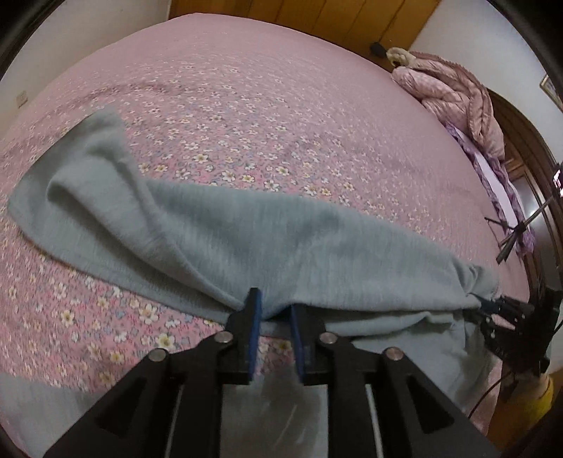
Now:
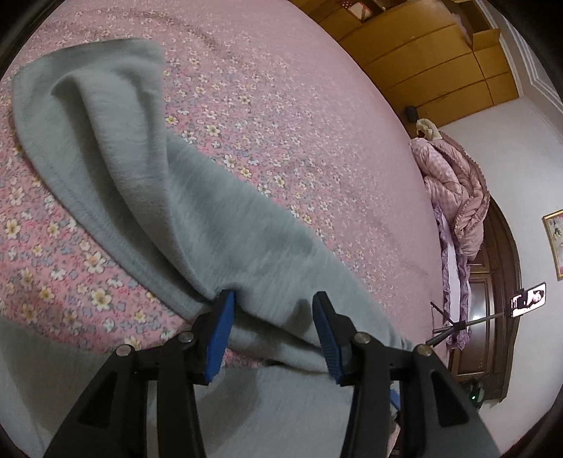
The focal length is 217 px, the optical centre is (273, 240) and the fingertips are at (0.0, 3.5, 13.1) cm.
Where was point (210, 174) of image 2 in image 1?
[212, 202]
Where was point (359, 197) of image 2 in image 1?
[367, 148]
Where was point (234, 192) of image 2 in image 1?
[243, 207]
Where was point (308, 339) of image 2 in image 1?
[371, 308]
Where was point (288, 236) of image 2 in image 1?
[312, 221]
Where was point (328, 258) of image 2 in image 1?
[361, 222]
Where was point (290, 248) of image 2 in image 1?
[318, 231]
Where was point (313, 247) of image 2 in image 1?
[340, 219]
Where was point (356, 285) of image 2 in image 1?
[403, 234]
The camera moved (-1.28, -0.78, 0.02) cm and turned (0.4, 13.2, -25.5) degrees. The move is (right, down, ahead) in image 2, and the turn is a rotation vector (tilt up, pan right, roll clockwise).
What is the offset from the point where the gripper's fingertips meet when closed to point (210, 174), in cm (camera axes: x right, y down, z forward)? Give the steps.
Match in image 1: (212, 202)
Lens distortion: too large to triangulate
Depth by eye ≈ 11.7 cm
Right of the camera ≈ -3.6 cm
Down from the camera ≈ -3.8 cm
Offset = (right, down, depth) - fingertips = (-3.6, -3.8, 11.7) - (0.0, 3.5, 13.1) = (-3.6, -7.3, -1.4) cm
Between the fingers? no
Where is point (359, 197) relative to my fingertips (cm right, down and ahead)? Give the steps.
Match in image 1: (367, 148)
Lens distortion: too large to triangulate
Depth by eye ≈ 27.3 cm
Right of the camera ≈ 11.7 cm
Down from the camera ≈ -5.8 cm
Offset = (right, down, depth) - fingertips = (11.7, -5.8, 27.3) - (0.0, 3.5, 13.1) = (11.7, -9.3, 14.2) cm
Between the fingers? no
